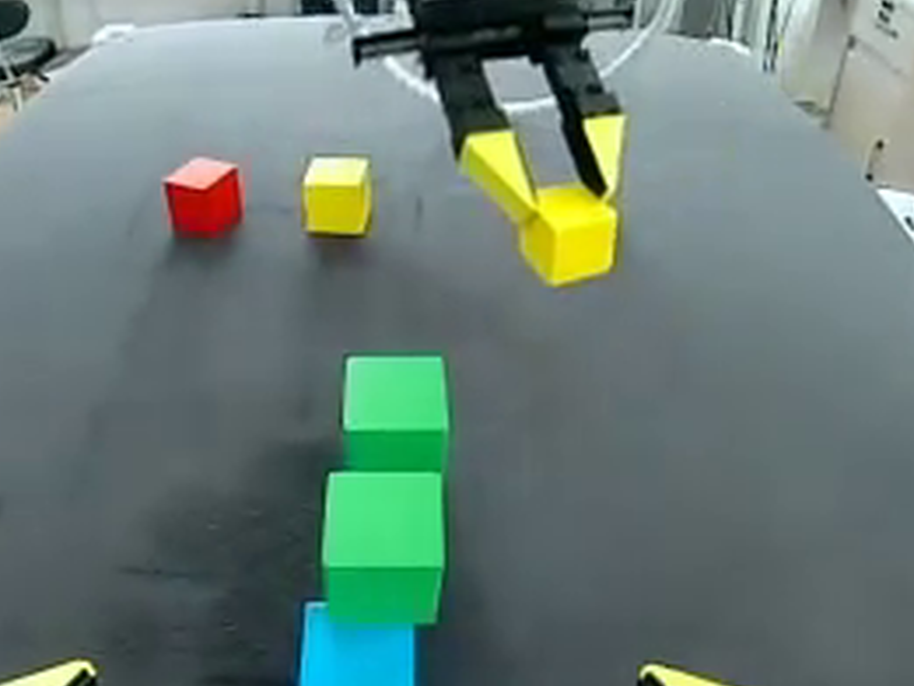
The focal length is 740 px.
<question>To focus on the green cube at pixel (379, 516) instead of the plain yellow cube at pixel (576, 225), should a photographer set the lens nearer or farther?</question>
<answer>Nearer.</answer>
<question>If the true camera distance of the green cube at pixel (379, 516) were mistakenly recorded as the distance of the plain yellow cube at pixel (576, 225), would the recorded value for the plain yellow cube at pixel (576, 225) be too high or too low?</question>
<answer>Too low.</answer>
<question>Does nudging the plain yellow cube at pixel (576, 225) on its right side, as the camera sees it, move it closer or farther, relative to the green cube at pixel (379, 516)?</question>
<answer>Closer.</answer>
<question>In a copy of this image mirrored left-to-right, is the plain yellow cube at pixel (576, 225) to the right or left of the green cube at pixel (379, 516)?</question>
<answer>Left.</answer>
